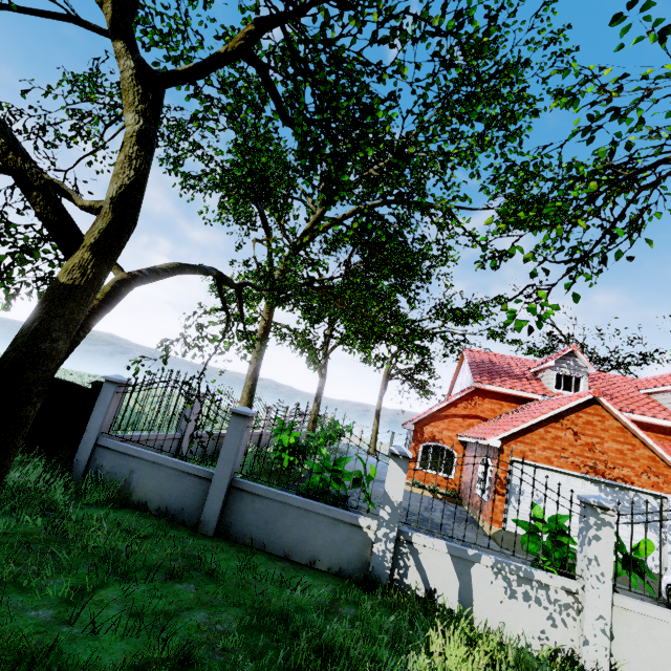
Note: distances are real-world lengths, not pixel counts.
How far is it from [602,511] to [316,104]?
7109 millimetres

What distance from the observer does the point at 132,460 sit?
282 inches

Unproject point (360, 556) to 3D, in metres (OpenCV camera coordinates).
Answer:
(0.44, 3.93, 5.98)

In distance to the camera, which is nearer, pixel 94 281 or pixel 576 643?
pixel 94 281

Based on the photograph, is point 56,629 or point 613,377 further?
point 613,377

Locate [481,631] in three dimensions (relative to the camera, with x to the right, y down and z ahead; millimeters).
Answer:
(2358, 4776, 5410)

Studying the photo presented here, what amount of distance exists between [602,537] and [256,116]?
1076cm

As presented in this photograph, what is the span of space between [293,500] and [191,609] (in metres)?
2.54

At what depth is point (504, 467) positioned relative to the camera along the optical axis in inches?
497

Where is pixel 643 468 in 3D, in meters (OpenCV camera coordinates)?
(10.91, 4.70, 11.90)

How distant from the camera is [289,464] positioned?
13.1 m

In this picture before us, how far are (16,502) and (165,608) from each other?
3654 millimetres

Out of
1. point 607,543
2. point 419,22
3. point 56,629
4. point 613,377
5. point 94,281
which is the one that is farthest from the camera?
point 613,377

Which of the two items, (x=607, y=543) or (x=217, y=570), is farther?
(x=607, y=543)

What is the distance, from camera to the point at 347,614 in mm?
4703

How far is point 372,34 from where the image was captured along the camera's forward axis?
2951mm

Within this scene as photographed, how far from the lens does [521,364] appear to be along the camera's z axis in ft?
72.6

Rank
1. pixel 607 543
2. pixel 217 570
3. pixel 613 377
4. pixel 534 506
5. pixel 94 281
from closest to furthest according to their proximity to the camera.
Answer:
pixel 94 281
pixel 217 570
pixel 607 543
pixel 534 506
pixel 613 377

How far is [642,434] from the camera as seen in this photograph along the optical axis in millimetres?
11914

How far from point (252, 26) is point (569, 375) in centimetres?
2173

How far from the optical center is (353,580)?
5.63 m

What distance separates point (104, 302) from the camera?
2.36m

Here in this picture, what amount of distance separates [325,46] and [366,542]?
23.0 feet
